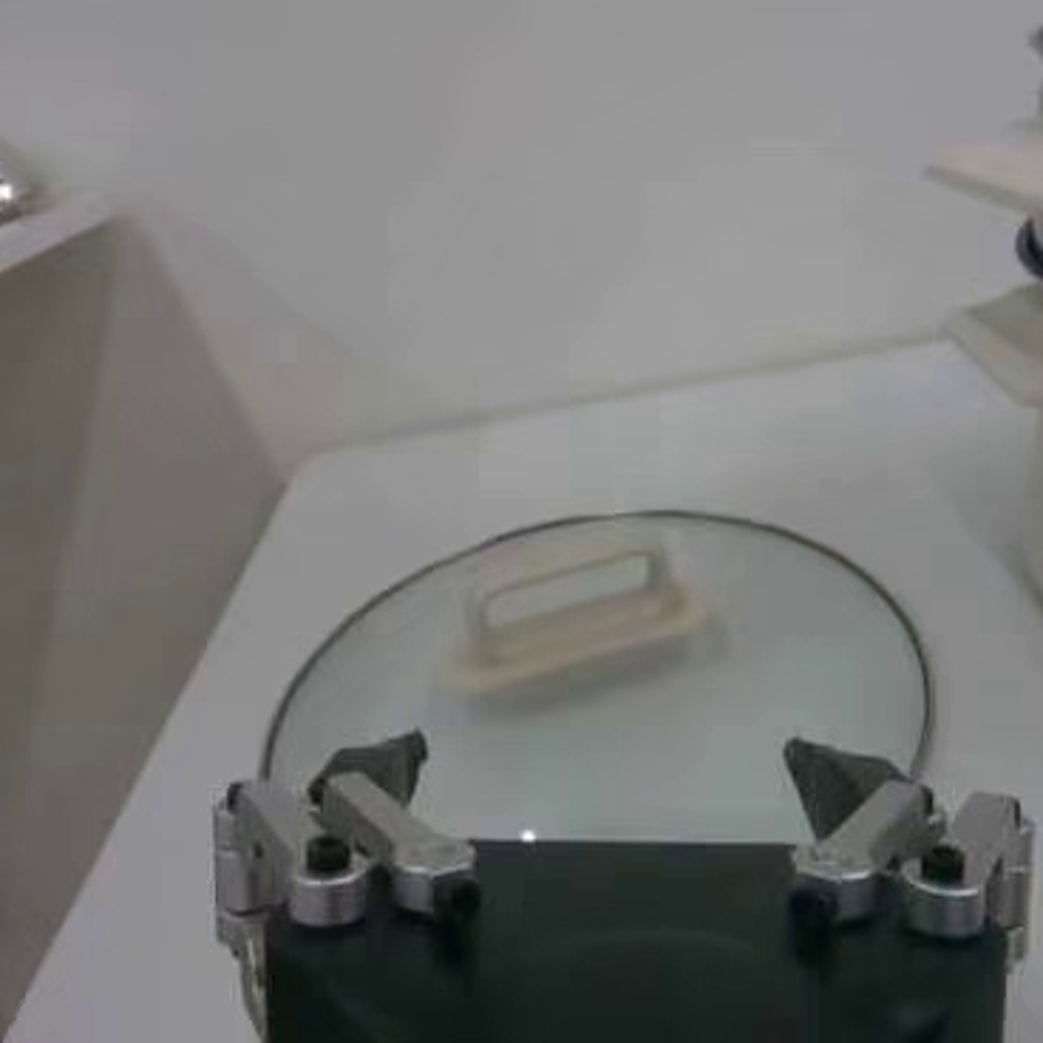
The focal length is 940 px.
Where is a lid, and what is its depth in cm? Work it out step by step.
Location: (610, 656)
Edges: (299, 677), (928, 677)
Span in the image = 928 - 299 = 629 px
True span ≈ 28.4 cm
Distance from the camera = focal length * true span / span in the image = 940 * 28.4 / 629 = 42.4 cm
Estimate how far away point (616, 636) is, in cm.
38.5
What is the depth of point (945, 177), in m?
0.31
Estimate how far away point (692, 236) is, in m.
0.63
